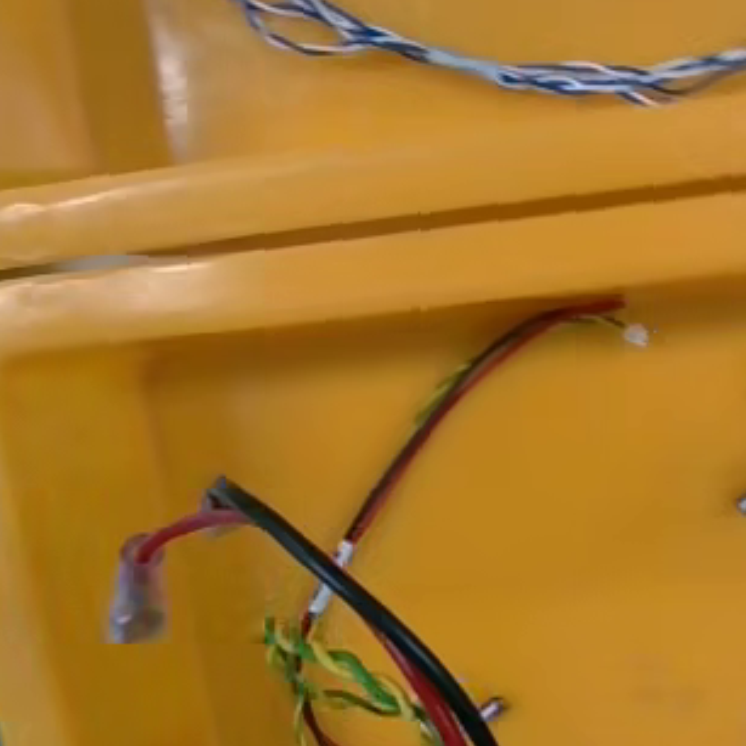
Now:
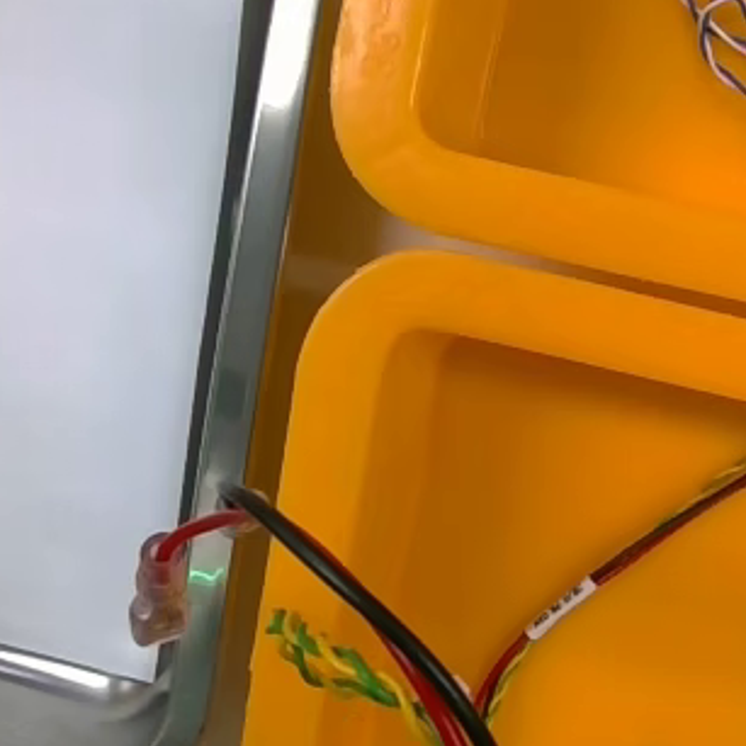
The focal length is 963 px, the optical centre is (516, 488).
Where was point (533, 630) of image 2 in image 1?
[314, 605]
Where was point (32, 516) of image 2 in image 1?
out of view
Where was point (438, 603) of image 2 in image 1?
[224, 608]
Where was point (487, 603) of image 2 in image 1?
[266, 594]
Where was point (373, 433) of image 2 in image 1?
[6, 465]
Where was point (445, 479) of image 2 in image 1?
[186, 493]
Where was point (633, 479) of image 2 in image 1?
[348, 435]
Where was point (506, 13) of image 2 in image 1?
[74, 59]
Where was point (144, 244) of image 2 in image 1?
out of view
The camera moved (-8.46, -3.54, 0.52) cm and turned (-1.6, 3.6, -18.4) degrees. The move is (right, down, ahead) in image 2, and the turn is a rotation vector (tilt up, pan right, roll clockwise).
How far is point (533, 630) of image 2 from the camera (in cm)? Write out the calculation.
Match in image 1: (314, 605)
Lens distortion: small
Without the rotation = (314, 605) rotated by (1.6, -3.6, 18.4) degrees = (229, 500)
Shift in x = 229 − 533 = -304 px
Pixels from centre = 229 − 516 = -287 px
Depth = (focal length × move right − pixels from centre × move ahead) ÷ shift = (963 × (-8.46) − (-287) × 0.52) ÷ (-304) = (-8146.98 − (-149.24)) ÷ (-304) = -7997.74 ÷ (-304) = 26.3 cm
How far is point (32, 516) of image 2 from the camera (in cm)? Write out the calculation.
Match in image 1: out of view, so can't triangulate
Depth ≈ 26.5 cm
